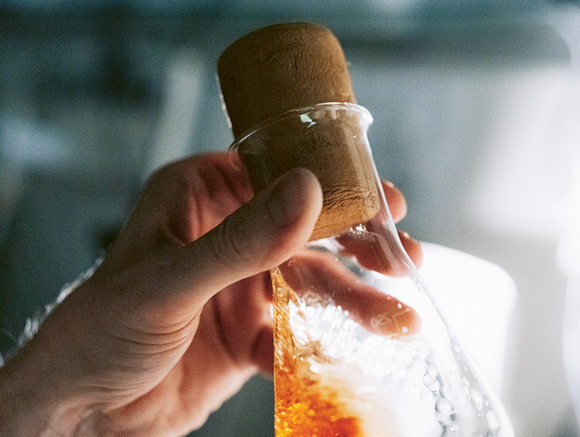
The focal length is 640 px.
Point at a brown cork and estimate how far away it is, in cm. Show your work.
Position in the image: (286, 143)
Edges: (255, 31), (354, 224)
Size in the image = sqrt((354 - 255)^2 + (224 - 31)^2) = 217 px
Actual size: about 6.0 cm
Distance = focal length * actual size / size in the image = 640 * 6.0 / 217 = 17.7 cm
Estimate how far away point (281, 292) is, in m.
0.19
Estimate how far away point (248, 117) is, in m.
0.18
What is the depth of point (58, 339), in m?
0.20
